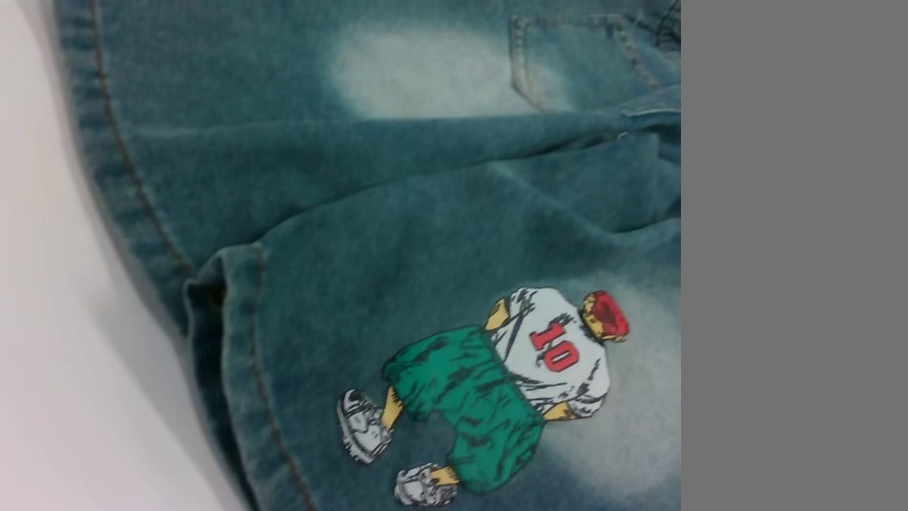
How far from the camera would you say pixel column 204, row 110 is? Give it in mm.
270 mm
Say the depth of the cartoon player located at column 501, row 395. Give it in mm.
256 mm
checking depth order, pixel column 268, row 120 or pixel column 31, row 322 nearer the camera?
pixel column 31, row 322
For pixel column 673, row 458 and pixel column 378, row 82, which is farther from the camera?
pixel column 378, row 82
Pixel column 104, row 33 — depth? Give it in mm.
266 mm
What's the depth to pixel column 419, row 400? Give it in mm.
238 mm
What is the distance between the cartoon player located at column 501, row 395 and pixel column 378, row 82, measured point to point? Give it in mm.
164 mm
